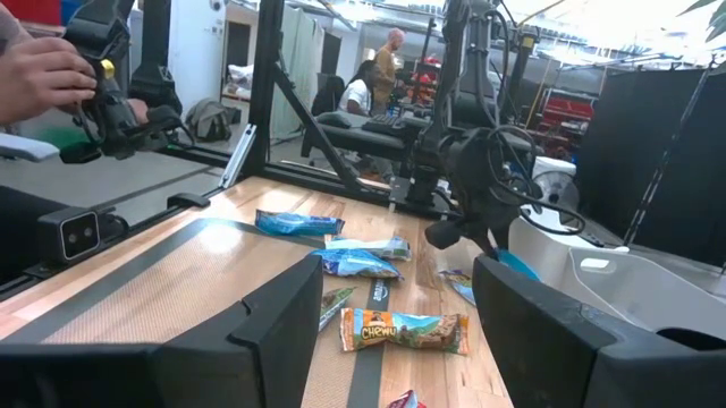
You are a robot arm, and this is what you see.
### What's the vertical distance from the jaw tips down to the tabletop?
about 195 millimeters

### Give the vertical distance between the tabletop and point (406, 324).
about 27 millimeters

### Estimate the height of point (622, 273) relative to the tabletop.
about 53 millimeters

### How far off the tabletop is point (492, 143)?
about 196 millimeters

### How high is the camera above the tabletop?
about 247 millimeters

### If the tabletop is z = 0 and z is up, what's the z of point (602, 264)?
about 61 millimeters

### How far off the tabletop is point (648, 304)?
about 27 millimeters

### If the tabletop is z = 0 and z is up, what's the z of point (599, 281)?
about 36 millimeters

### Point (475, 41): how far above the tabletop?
about 323 millimeters

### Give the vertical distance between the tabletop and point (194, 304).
about 0 millimeters

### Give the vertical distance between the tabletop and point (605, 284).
about 33 millimeters

